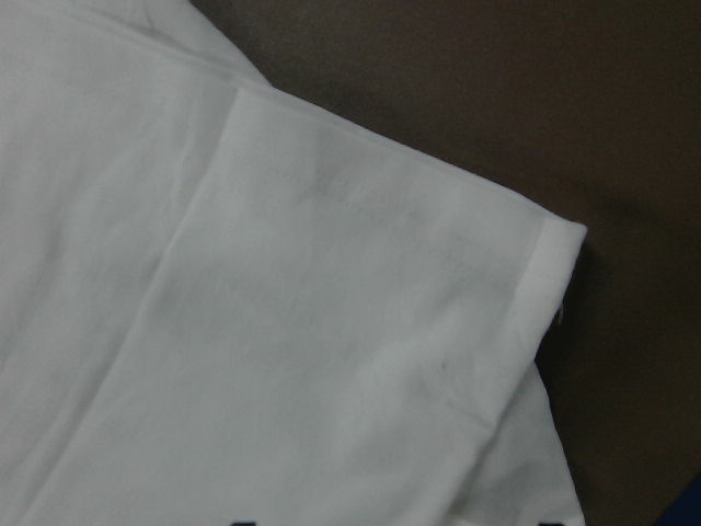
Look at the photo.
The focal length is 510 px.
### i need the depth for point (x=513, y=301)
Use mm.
Approximately 153 mm.

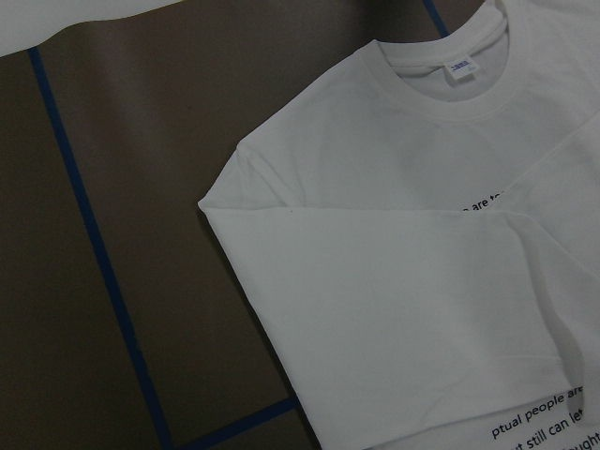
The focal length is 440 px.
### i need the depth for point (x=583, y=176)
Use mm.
Approximately 429 mm.

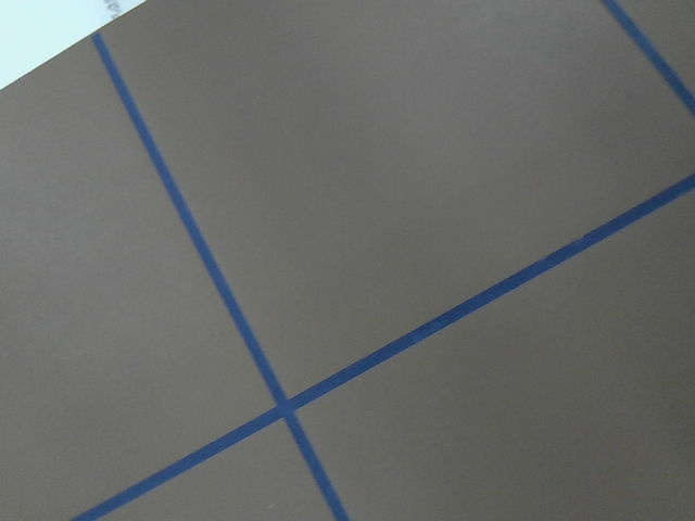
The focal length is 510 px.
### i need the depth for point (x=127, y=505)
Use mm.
Approximately 407 mm.

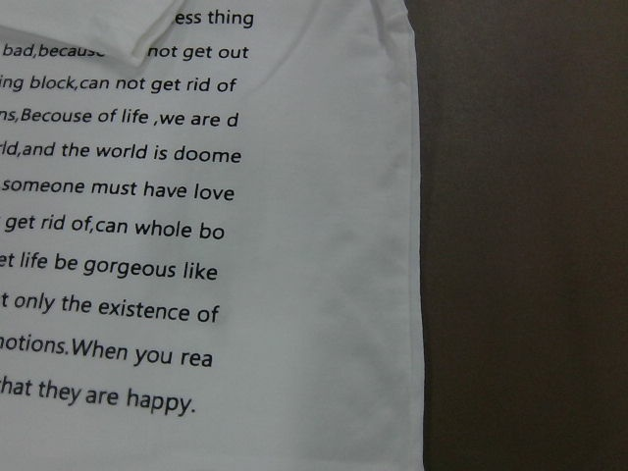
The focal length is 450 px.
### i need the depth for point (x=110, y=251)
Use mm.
Approximately 251 mm.

